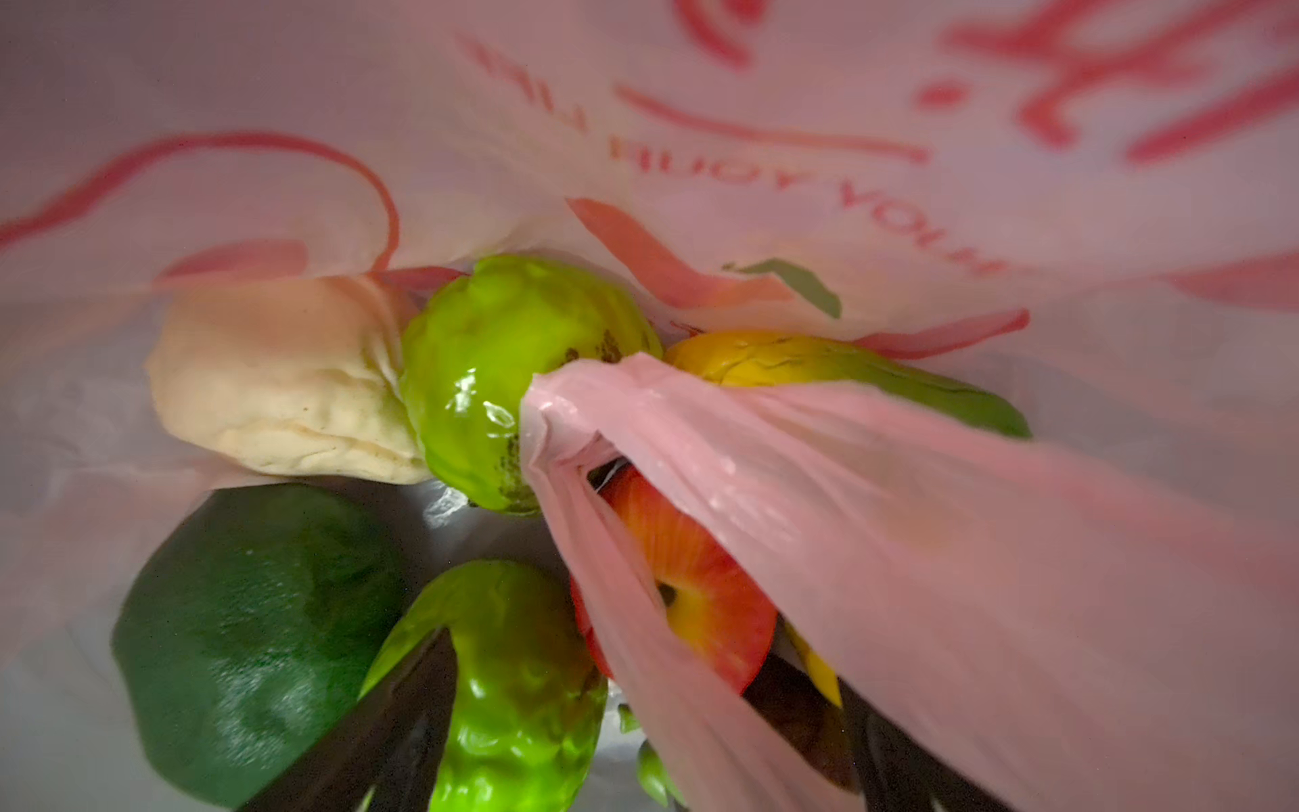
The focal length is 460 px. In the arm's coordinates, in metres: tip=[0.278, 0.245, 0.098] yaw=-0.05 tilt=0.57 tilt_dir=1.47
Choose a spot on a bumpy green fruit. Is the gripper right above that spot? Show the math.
Bumpy green fruit: at (525, 317)
Where the gripper would land: (637, 654)
Gap right in the image ~ -0.028 m
Gap up in the image ~ 0.071 m
Image right, in the arm's axes = (cos(yaw), sin(yaw)) = (cos(-0.05), sin(-0.05)) = (0.999, -0.050)
Image up, in the arm's axes = (-sin(yaw), cos(yaw)) = (0.050, 0.999)
Move = gap right * image right + gap up * image up = -0.028 * (0.999, -0.050) + 0.071 * (0.050, 0.999) = (-0.024, 0.072) m
Target = tip + move = (0.278, 0.245) + (-0.024, 0.072) = (0.254, 0.317) m
Length of the move = sqrt((-0.024)**2 + 0.072**2) = 0.076 m
Lined up (within 0.02 m)? 0.076 >= 0.02, so no
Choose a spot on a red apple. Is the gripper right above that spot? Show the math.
Red apple: at (719, 607)
Where the gripper would land: (637, 654)
Gap right in the image ~ 0.022 m
Gap up in the image ~ 0.000 m
Image right, in the arm's axes = (cos(yaw), sin(yaw)) = (cos(-0.05), sin(-0.05)) = (0.999, -0.050)
Image up, in the arm's axes = (-sin(yaw), cos(yaw)) = (0.050, 0.999)
Move = gap right * image right + gap up * image up = 0.022 * (0.999, -0.050) + 0.000 * (0.050, 0.999) = (0.022, -0.001) m
Target = tip + move = (0.278, 0.245) + (0.022, -0.001) = (0.300, 0.244) m
Length of the move = sqrt(0.022**2 + (-0.001)**2) = 0.022 m
Lined up (within 0.02 m)? 0.022 >= 0.02, so no
